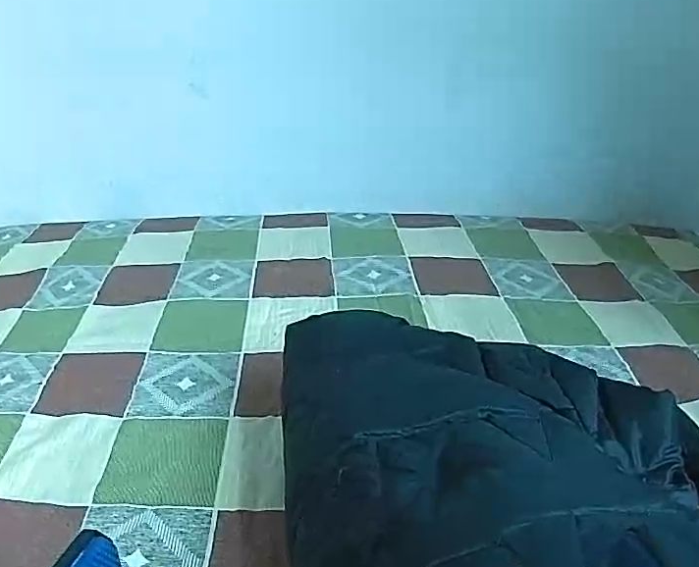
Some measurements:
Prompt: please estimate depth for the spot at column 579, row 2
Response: 0.83 m

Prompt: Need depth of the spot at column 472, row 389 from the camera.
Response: 0.36 m

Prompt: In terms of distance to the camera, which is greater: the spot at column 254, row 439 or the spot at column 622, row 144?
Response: the spot at column 622, row 144

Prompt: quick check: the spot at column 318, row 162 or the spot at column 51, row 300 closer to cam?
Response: the spot at column 51, row 300

